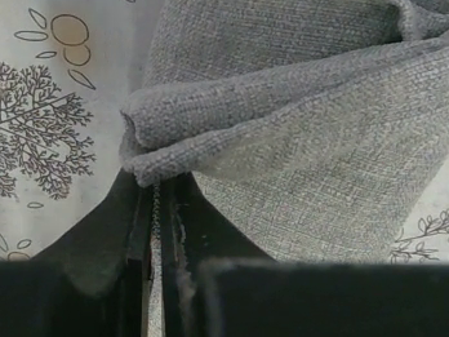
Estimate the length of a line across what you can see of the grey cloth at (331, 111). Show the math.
True size ≈ 8.6 cm
Edge pixels: (151, 48), (447, 153)
Size in pixels = √((447 − 151)² + (153 − 48)²) = 314 px
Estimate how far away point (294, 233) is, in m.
0.167
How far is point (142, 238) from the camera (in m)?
0.090
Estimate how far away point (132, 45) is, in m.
0.161
